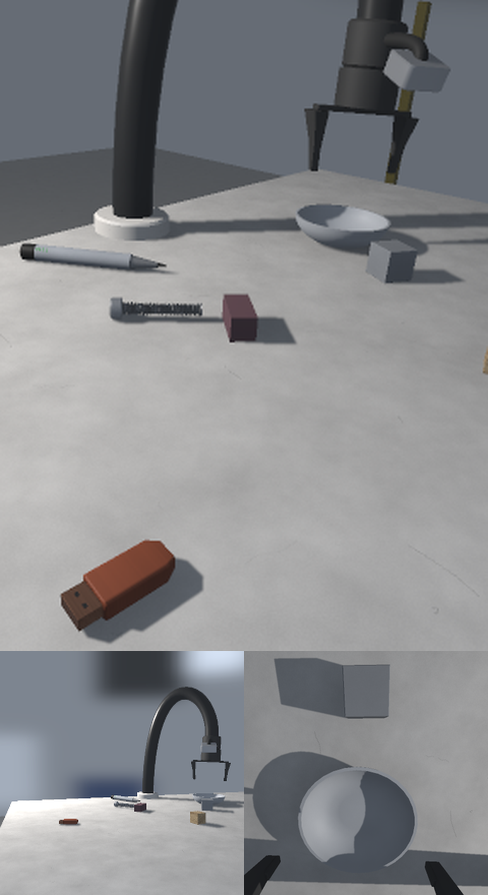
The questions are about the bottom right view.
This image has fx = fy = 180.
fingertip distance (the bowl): 3 inches.
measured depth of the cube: 6 inches.
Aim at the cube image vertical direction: Up.
